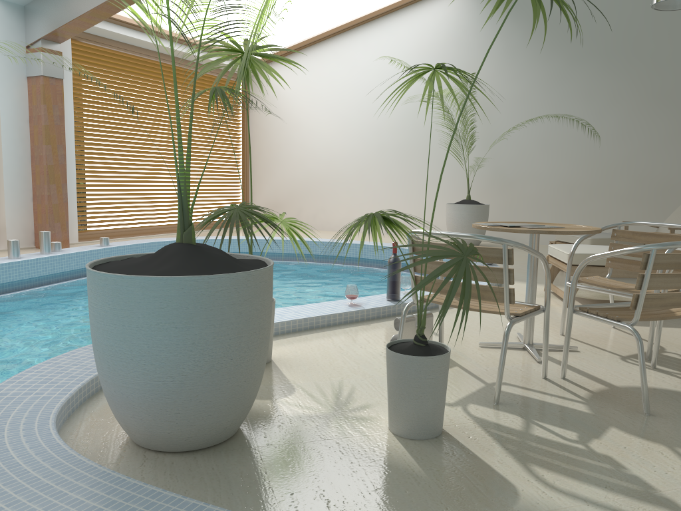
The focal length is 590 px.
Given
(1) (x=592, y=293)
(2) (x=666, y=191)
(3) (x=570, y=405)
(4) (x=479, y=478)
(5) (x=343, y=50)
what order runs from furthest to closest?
(5) (x=343, y=50)
(2) (x=666, y=191)
(1) (x=592, y=293)
(3) (x=570, y=405)
(4) (x=479, y=478)

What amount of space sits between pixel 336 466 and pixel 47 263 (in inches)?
218

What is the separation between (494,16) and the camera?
9532mm

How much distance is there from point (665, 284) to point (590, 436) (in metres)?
0.78

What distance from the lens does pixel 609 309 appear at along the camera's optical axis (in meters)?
2.88

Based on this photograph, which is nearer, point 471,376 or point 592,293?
point 471,376

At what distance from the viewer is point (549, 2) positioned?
912cm

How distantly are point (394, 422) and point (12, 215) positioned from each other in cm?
692

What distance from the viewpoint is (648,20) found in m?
8.53

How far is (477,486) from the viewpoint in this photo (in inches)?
73.5

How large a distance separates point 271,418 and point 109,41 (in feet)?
26.8

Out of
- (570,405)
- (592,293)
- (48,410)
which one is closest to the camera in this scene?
(48,410)

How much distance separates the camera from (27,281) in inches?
249

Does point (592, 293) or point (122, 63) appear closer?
point (592, 293)

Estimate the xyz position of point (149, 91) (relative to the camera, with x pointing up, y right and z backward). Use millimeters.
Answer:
(2778, -3240, -9994)

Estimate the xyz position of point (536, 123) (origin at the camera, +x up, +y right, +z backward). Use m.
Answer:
(2.10, 3.12, -9.39)

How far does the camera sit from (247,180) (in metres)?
12.1

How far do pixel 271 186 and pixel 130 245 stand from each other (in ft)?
14.8

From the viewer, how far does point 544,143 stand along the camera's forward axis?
30.7 ft

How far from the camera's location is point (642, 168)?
8754 mm

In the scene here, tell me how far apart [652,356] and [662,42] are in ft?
23.3

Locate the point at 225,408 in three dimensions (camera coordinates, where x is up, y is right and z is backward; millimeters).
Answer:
(-525, -395, -2021)

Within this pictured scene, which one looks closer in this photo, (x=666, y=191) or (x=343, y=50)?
(x=666, y=191)
